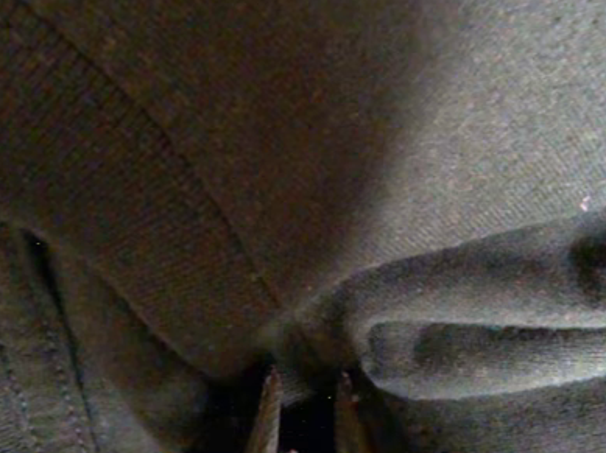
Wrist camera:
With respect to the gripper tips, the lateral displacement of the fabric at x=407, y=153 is 0.016 m to the right.
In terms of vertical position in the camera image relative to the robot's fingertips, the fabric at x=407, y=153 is further up.
